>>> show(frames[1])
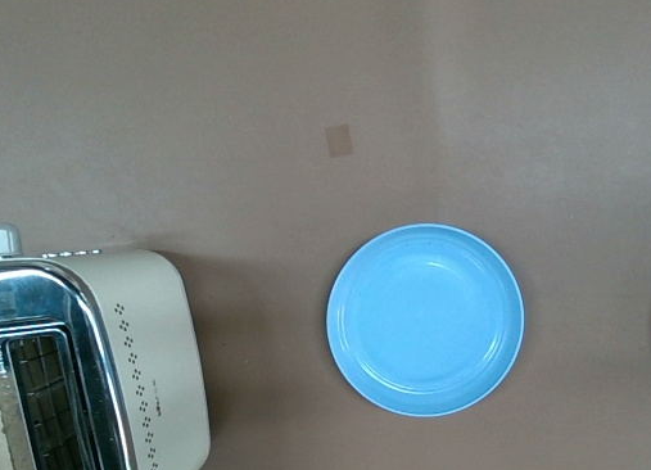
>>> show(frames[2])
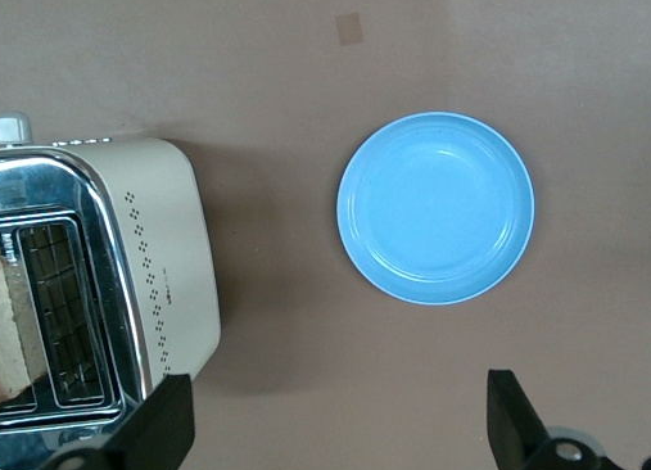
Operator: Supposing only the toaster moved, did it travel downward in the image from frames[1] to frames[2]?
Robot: No.
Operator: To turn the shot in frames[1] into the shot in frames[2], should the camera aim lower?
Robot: Yes.
